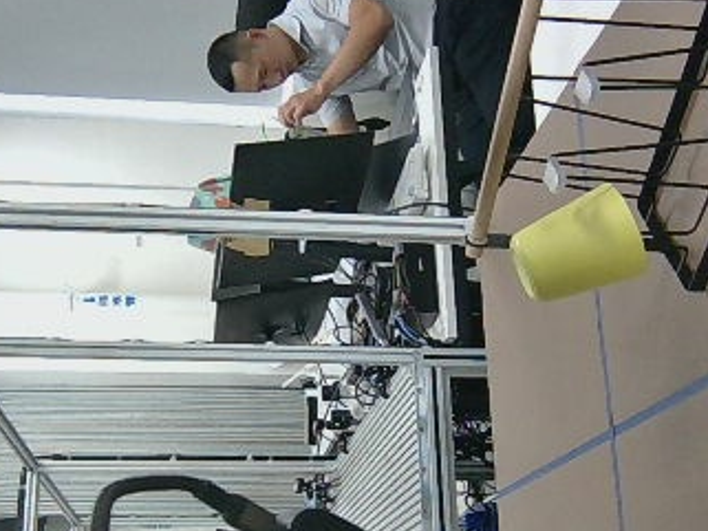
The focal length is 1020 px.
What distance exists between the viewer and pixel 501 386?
4.487 feet

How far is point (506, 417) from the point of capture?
1340mm

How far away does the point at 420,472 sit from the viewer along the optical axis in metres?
2.010

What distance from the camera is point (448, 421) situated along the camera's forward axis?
203.2 cm

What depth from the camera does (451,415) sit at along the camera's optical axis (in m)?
2.038

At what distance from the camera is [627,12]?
1.009m

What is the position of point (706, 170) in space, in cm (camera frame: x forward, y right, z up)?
(83.6, 28.2, 7.5)

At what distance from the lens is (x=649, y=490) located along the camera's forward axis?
911 mm

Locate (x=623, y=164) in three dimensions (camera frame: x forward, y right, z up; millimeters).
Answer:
(1001, 258, 96)

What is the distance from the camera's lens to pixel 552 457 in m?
1.165

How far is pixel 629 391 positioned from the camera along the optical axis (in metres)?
0.962
